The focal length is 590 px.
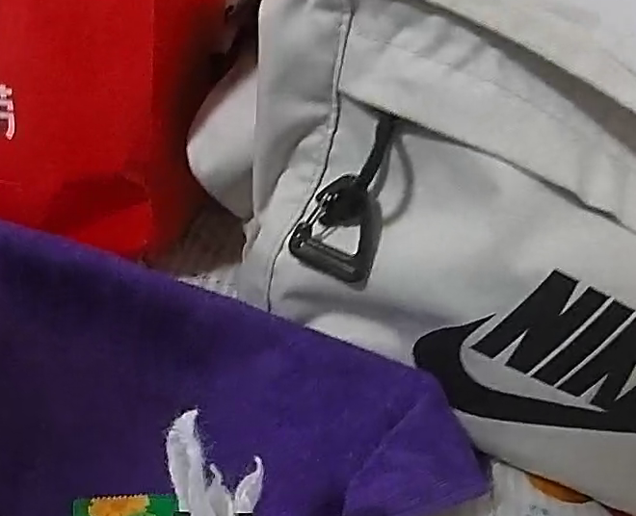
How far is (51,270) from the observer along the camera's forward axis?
256mm

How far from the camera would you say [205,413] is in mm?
233

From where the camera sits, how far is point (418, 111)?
0.667ft

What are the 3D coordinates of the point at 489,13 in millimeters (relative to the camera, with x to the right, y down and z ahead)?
(61, -85, 188)

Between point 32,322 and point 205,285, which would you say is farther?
point 205,285

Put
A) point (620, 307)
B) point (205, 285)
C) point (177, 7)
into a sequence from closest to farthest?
point (620, 307), point (177, 7), point (205, 285)

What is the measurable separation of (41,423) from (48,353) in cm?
3.9

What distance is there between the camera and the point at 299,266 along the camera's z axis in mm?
235

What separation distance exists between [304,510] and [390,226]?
0.11 m

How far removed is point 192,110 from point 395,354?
15.9 centimetres

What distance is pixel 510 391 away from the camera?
0.714ft

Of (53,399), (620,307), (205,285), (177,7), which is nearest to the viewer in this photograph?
(620,307)

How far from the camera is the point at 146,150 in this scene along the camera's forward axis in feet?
0.85

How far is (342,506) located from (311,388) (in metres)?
0.05

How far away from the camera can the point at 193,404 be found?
23.5 centimetres

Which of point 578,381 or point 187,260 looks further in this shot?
point 187,260

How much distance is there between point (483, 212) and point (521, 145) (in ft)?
0.09

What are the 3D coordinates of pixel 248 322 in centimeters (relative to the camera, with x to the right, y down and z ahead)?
(-2.9, 2.7, 24.4)

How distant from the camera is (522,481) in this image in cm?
24.6

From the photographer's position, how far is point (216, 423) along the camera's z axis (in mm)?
230

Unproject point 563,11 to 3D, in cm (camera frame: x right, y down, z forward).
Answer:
(10.9, -11.1, 22.9)

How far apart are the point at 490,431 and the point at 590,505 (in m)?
0.07

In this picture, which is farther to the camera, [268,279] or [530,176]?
[268,279]
